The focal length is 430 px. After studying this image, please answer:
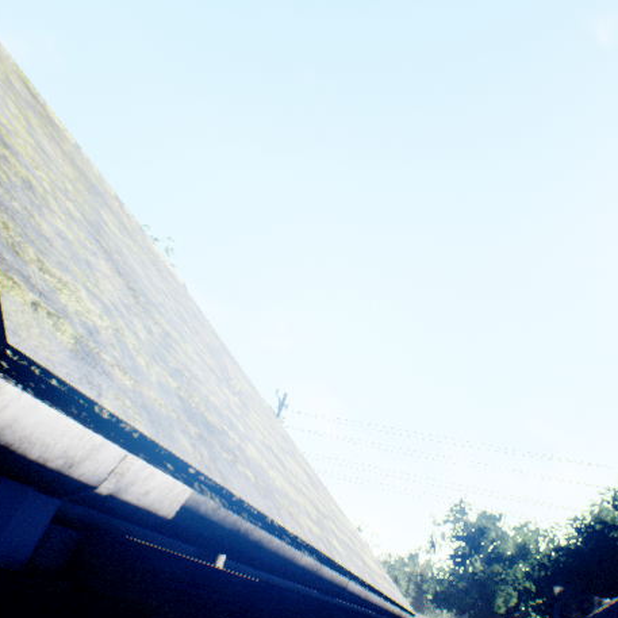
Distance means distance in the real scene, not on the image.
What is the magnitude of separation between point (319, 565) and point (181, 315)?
10.2ft

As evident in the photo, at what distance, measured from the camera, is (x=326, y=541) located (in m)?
3.56

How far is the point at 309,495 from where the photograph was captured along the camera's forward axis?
4.71 m

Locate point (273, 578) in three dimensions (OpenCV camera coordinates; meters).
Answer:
(-0.23, 1.83, 2.94)

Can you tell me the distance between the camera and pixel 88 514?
152cm

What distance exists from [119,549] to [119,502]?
469mm

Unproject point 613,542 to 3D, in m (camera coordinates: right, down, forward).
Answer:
(40.76, 31.37, 55.08)

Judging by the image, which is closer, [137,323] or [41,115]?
[137,323]

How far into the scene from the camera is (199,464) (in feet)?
5.49

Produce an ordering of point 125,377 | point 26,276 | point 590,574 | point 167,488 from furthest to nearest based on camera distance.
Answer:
point 590,574 → point 125,377 → point 26,276 → point 167,488

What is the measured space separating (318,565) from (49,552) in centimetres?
148

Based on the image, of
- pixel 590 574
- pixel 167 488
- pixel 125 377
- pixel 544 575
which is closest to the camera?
pixel 167 488

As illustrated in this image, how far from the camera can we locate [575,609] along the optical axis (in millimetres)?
42988

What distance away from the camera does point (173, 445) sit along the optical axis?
1539 mm

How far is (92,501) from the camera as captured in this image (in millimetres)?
1058

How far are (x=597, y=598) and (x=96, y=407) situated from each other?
62.1 m

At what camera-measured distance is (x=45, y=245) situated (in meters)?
1.73

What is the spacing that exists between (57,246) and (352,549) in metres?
4.89

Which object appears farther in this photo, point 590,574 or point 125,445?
point 590,574

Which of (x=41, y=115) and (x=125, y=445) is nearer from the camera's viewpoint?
(x=125, y=445)

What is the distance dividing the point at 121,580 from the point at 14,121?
300 cm

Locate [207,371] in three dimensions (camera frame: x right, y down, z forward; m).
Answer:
(-0.85, 0.53, 3.73)

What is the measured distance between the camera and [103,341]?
1.59 meters
